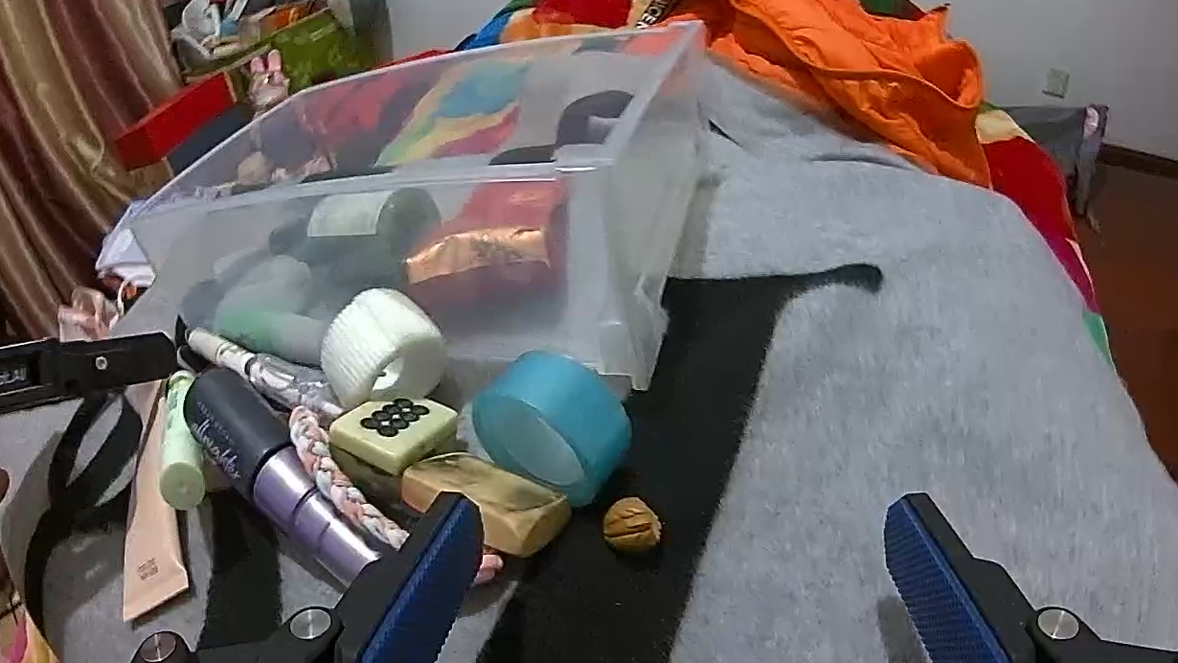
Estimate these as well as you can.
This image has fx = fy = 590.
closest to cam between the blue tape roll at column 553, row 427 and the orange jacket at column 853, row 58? blue tape roll
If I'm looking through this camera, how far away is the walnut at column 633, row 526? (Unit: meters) 0.133
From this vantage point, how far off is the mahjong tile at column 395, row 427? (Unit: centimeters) 14.9
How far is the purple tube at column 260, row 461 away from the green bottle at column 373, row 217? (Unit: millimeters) 79
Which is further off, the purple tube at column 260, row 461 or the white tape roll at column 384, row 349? white tape roll
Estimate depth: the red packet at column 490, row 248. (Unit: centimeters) 16.1
